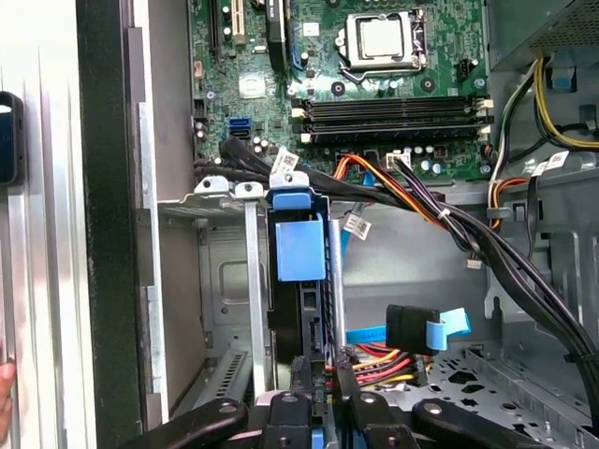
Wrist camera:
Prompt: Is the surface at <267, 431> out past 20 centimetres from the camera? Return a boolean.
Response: false

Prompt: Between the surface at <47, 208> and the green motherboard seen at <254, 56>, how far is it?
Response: ~22.1 centimetres

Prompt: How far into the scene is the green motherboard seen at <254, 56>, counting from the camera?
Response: ~30.7 centimetres

